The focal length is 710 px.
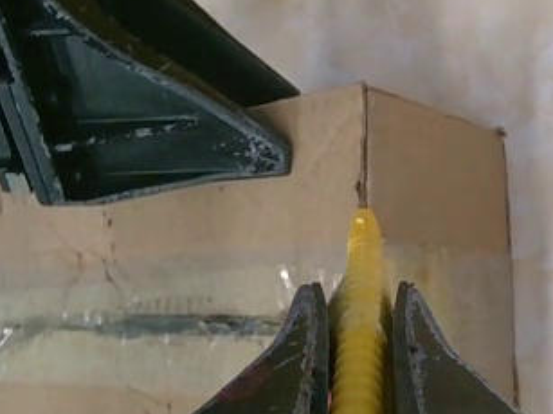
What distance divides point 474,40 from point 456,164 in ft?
0.273

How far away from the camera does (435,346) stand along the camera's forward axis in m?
0.107

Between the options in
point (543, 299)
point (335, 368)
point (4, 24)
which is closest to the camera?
point (335, 368)

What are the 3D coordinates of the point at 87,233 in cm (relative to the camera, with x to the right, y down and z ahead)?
(-8.5, 1.2, 34.3)

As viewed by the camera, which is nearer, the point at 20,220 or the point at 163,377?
the point at 163,377

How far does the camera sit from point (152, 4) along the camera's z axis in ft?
0.895

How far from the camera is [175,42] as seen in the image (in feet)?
0.913

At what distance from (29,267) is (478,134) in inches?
9.11

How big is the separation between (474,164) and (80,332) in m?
0.196

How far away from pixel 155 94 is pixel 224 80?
44mm

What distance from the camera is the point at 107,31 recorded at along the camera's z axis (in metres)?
0.232

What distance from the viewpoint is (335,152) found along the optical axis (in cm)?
24.0

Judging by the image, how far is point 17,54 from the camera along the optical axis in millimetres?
231

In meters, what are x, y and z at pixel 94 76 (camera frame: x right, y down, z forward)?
(-0.059, -0.043, 0.244)

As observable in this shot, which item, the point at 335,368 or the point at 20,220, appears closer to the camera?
the point at 335,368

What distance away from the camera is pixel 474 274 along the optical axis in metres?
0.273

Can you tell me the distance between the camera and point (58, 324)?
0.355 m
